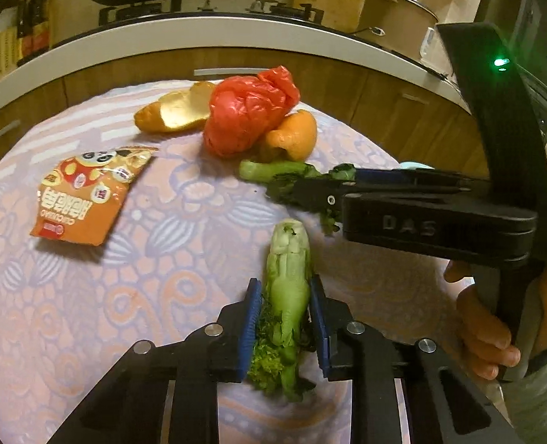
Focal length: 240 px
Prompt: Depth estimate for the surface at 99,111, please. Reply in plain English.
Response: 21.5 cm or so.

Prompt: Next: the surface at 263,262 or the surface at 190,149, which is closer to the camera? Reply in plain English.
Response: The surface at 263,262 is closer.

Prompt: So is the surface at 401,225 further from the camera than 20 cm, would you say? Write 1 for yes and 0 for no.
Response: 0

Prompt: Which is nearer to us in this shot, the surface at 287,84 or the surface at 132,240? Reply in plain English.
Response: That's the surface at 132,240.

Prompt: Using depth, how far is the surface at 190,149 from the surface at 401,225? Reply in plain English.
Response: 18.0 cm or so.

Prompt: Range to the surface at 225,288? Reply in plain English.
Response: Roughly 12.7 cm from the viewpoint.

